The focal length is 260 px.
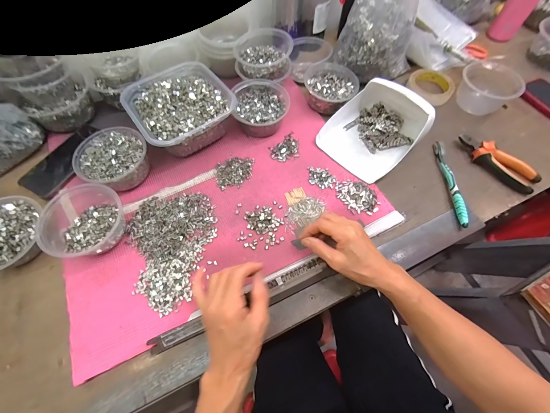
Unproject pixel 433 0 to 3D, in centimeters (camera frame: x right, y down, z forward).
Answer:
(40.7, -53.0, 65.6)

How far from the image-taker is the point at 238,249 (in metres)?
0.41

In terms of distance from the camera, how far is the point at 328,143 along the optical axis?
505 mm

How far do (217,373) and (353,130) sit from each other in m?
0.48

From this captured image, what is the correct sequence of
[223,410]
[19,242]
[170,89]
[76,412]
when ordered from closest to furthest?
[223,410]
[76,412]
[19,242]
[170,89]

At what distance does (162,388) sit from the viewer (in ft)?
1.10

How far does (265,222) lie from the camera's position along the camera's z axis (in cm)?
42.5

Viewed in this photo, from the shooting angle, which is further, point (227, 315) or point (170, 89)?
point (170, 89)

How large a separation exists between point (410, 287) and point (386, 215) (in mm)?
145

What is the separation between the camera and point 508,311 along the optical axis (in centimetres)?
48.1

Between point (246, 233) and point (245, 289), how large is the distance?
12.2 cm

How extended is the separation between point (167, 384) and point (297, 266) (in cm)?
23.0

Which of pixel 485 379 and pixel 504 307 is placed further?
pixel 504 307

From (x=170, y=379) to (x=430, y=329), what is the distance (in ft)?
1.12

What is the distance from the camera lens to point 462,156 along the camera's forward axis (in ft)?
1.65

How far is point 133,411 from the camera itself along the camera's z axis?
32.6 cm

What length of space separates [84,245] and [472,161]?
69.8cm

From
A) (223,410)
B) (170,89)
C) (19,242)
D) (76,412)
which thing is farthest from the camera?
(170,89)

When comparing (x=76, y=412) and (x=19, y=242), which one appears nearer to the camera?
(x=76, y=412)

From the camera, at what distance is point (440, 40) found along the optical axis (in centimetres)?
62.5

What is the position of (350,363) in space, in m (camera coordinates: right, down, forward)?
(0.155, 0.321, 0.523)

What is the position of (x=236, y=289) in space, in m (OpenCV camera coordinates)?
(-0.046, 0.099, 0.305)

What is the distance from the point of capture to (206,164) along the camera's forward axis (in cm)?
48.8
